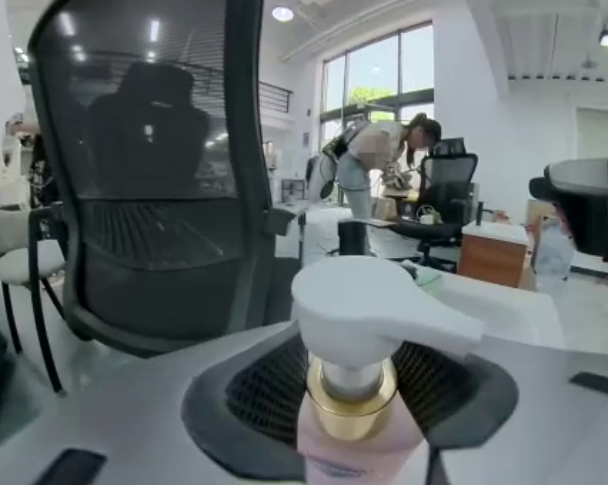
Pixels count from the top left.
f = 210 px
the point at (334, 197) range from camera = 17.6 feet
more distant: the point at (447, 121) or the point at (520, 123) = The point at (447, 121)
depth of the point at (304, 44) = 14.0 feet
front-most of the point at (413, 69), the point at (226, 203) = The point at (226, 203)
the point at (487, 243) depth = 3.2 feet
